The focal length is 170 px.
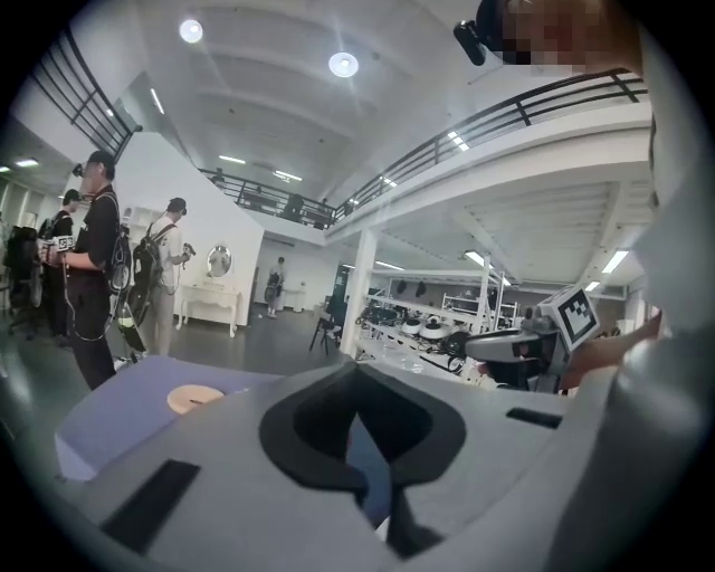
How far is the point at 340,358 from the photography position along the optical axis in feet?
9.12

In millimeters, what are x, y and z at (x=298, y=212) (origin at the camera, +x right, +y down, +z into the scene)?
(-1854, -2256, 4923)

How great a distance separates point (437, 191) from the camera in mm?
1735

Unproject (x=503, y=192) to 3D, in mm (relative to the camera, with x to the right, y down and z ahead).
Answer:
(1396, -880, 1199)

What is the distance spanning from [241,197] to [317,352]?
460.4 cm

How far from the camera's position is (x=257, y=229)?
295.9 cm

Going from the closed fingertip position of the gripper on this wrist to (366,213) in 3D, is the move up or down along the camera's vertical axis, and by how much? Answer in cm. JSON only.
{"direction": "up", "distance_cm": 138.1}

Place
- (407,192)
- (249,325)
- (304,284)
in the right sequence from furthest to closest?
1. (304,284)
2. (249,325)
3. (407,192)

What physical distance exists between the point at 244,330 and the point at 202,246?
179.2 centimetres

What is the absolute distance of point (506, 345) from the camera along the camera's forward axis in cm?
16.5

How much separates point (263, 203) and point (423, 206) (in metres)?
4.51

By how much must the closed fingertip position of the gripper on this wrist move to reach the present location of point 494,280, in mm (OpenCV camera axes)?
(1445, -88, 1398)

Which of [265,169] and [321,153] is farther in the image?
[265,169]

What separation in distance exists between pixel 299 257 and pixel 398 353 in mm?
4375

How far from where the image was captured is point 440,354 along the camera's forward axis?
1.52 meters

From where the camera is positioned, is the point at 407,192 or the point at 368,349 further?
the point at 368,349

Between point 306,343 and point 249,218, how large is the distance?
8.875ft

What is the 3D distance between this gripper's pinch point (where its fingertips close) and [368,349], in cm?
277.3

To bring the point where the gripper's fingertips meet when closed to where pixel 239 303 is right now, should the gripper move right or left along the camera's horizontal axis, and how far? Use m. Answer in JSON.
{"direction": "left", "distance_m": 2.299}

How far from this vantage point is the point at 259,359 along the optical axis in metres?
2.11

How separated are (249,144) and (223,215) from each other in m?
4.60

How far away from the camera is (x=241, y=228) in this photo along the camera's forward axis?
277.7 cm

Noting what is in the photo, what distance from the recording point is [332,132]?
13.587 ft

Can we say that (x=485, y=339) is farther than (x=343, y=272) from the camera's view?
No

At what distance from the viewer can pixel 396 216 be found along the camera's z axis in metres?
2.35

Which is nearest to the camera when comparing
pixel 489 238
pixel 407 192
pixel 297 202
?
pixel 407 192

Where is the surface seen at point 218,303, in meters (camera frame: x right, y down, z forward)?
(-2.335, 0.321, 2.350)
